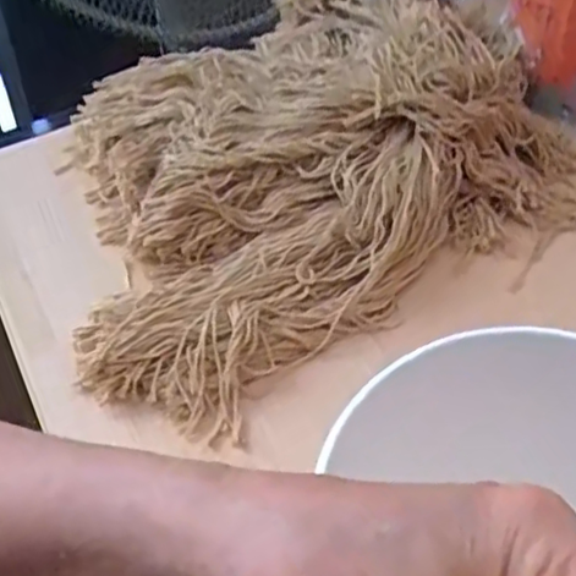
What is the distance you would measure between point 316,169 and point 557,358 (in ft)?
0.82

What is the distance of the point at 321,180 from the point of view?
0.49m

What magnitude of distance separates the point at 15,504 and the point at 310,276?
0.27 m

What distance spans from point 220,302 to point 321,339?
0.210 feet

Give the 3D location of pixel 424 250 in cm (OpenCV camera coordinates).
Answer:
(8.9, -2.5, 49.3)

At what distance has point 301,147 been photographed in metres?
0.50

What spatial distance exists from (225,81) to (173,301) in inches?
7.06

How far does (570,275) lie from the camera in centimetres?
49.3

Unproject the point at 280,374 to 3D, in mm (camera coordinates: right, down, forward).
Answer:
(-4, 51, 447)

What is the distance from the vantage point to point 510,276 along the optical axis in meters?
0.49

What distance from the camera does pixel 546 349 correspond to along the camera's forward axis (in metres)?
0.29

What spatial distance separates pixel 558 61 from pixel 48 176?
0.39 meters

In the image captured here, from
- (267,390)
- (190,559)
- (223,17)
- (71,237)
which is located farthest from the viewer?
(223,17)

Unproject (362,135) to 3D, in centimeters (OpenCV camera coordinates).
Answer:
(4.9, -10.1, 50.2)

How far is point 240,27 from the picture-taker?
0.86 metres

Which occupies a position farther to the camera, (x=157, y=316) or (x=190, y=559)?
(x=157, y=316)

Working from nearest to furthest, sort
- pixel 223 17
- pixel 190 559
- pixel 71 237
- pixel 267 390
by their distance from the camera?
pixel 190 559 → pixel 267 390 → pixel 71 237 → pixel 223 17

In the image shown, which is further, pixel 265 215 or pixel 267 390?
pixel 265 215

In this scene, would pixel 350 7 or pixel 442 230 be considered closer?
pixel 442 230

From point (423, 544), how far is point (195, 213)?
1.109 feet

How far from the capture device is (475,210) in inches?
20.33

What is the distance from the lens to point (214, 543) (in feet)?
0.64

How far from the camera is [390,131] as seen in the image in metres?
0.51
